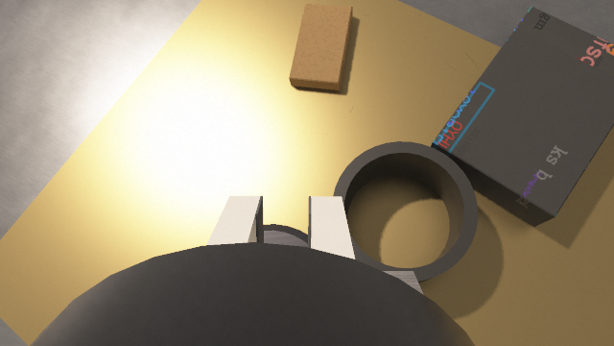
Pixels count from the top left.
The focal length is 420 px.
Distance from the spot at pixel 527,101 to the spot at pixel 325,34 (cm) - 16.7cm
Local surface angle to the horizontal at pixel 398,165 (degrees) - 90°
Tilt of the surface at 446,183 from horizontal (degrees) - 90°
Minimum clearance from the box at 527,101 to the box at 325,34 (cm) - 9.1cm
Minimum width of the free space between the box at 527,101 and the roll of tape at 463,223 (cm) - 0.8cm
